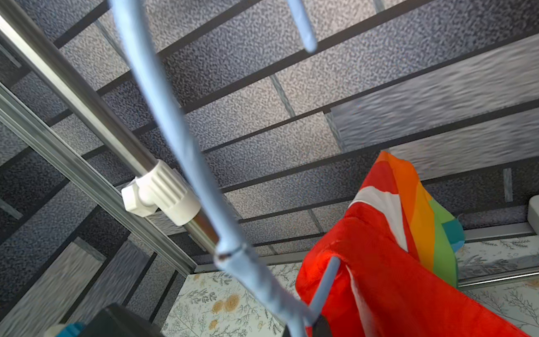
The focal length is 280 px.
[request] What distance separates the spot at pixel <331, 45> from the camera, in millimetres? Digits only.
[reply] 378
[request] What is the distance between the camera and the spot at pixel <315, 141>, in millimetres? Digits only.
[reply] 480
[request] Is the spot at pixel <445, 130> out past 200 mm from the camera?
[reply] Yes.
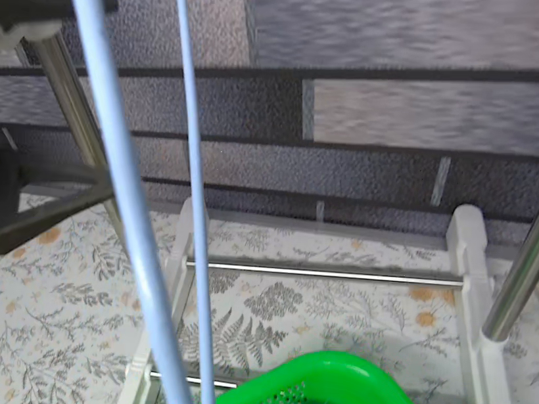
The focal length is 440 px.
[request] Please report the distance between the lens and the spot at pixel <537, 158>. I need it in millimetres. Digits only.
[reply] 570
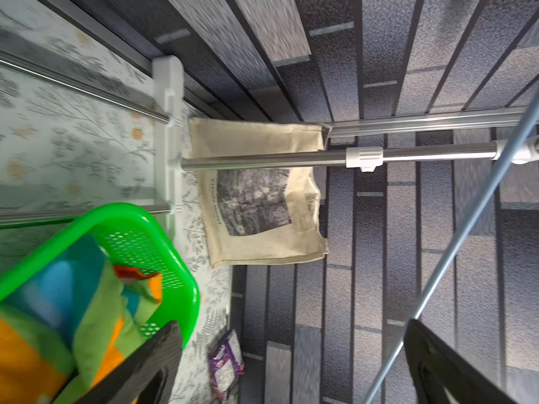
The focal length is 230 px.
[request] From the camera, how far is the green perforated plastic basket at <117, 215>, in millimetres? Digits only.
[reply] 305
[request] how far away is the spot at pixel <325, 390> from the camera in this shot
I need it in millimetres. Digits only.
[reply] 647
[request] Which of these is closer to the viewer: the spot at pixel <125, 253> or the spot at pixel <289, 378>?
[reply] spot at pixel <125, 253>
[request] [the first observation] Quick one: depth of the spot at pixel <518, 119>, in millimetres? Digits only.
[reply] 356
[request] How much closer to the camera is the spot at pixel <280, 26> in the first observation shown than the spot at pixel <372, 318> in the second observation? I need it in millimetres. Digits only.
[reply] 171
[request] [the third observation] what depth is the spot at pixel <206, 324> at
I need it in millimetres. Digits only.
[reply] 611
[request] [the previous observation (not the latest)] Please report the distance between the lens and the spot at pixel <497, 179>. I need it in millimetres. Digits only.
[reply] 598
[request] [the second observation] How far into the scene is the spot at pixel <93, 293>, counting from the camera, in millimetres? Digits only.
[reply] 604
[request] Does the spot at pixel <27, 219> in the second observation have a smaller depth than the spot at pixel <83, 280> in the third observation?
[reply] Yes.
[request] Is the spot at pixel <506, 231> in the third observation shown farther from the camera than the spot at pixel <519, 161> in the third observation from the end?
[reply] Yes.
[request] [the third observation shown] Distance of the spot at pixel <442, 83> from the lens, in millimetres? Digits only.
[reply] 461
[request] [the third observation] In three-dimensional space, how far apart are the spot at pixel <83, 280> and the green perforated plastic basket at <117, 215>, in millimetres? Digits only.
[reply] 74
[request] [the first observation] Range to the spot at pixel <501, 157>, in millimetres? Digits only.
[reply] 395
